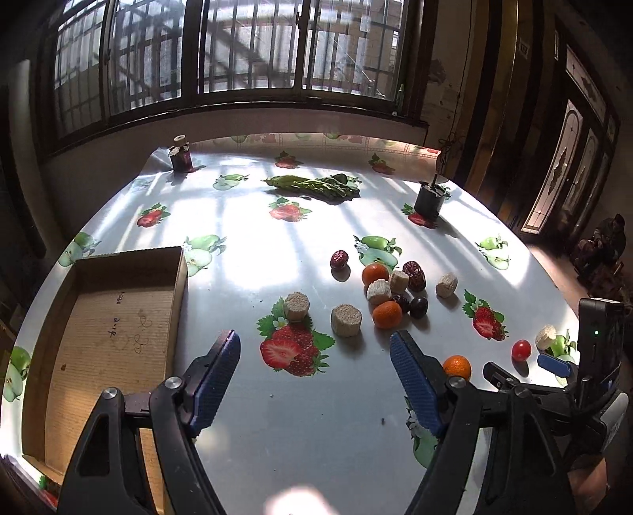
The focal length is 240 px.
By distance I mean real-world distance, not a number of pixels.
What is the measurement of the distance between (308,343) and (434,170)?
68.3cm

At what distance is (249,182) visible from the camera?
49.7 centimetres

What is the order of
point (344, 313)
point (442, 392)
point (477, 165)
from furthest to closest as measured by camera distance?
point (477, 165) → point (344, 313) → point (442, 392)

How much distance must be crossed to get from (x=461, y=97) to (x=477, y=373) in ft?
5.083

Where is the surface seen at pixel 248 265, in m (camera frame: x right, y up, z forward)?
(-0.086, 0.002, 0.307)

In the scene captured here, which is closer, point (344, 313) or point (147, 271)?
point (344, 313)

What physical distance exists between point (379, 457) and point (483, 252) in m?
0.407

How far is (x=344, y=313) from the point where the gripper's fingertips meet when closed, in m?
0.113

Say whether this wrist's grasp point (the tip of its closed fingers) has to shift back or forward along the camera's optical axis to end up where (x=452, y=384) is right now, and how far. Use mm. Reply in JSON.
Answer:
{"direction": "back", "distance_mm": 60}

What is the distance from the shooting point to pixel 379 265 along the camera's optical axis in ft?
0.941

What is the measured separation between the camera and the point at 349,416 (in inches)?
7.17

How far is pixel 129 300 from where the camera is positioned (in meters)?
0.237

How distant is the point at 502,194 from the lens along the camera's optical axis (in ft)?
3.675

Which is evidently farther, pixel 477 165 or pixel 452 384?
pixel 477 165

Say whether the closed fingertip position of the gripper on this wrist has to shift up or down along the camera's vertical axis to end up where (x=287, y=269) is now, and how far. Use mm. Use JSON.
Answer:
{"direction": "up", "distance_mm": 31}

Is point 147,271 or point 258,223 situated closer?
point 147,271

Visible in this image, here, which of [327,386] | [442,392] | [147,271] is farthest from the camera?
[147,271]

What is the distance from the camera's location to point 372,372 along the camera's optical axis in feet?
0.707

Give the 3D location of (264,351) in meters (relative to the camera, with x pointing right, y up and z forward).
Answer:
(-0.049, -0.082, 0.223)

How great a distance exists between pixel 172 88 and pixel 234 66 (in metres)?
0.382

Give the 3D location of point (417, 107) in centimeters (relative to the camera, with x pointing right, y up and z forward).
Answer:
(58.0, 90.6, 107.4)

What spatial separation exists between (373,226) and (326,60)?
1182mm

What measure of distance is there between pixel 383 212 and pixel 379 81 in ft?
3.824

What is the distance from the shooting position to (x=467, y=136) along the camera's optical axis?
1.096 m

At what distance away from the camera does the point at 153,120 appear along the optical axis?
914 mm

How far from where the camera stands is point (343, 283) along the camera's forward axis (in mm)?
300

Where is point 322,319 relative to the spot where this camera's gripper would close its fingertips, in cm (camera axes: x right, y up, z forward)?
(0.8, -2.1, 12.8)
